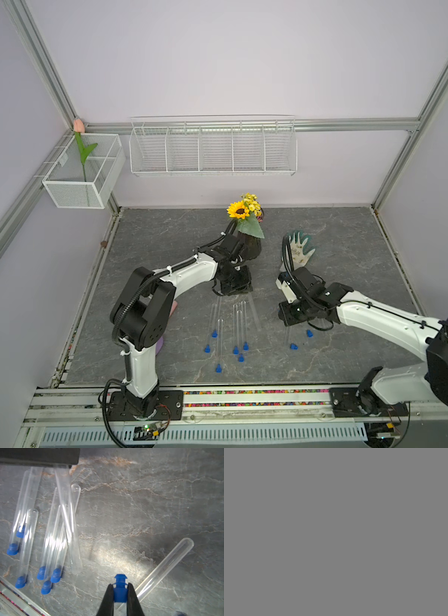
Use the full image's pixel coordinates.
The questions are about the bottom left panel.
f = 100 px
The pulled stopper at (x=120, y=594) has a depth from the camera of 8.3 centimetres.
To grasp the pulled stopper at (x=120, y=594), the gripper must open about 1.1 centimetres.
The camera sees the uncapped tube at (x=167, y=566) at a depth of 13.2 centimetres.
